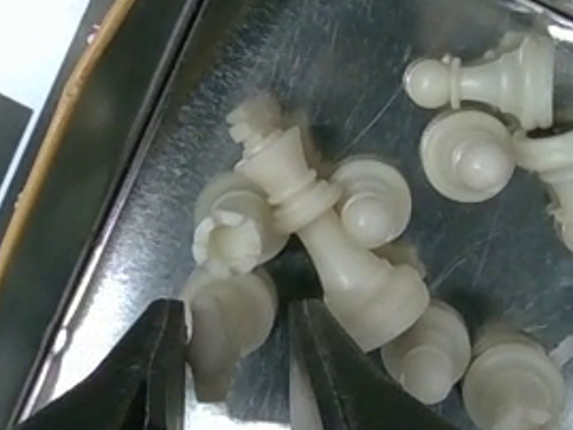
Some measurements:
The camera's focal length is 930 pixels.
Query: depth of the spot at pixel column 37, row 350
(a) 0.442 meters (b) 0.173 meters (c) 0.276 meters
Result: (b) 0.173 meters
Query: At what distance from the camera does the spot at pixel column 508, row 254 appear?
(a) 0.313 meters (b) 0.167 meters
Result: (b) 0.167 meters
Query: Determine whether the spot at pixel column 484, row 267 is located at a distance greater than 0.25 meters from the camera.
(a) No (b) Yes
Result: (a) No
